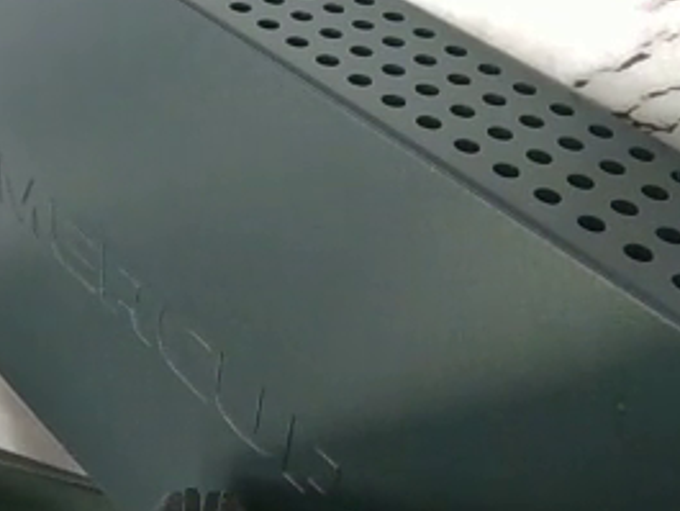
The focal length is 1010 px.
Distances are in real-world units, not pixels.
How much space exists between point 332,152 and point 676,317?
0.04 metres

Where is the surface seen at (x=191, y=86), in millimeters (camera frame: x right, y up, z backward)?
(-18, 20, -121)

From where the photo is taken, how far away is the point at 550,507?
97mm

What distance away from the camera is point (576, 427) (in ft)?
0.30

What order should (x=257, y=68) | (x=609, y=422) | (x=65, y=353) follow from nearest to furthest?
(x=609, y=422), (x=257, y=68), (x=65, y=353)

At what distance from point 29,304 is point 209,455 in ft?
0.17

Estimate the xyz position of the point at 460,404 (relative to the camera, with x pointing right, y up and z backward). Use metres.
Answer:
(0.012, -0.015, -0.102)

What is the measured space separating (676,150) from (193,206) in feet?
0.19

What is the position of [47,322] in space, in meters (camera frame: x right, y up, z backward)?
(-0.052, -0.012, -0.174)

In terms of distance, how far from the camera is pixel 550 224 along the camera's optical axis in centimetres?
9.0

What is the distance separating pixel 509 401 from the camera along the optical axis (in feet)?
0.32

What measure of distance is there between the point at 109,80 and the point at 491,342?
6.6 centimetres

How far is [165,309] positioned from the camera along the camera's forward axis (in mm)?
142

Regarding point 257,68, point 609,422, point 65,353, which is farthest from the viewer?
point 65,353

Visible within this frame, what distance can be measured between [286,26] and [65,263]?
0.07 meters

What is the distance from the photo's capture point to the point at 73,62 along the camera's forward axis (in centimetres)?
13.9

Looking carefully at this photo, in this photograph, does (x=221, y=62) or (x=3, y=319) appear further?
(x=3, y=319)

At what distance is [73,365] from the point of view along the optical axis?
173mm

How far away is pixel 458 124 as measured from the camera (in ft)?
0.33

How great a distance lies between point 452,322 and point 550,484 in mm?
18

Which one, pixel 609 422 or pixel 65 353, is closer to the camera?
pixel 609 422

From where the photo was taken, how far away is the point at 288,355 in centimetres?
12.2
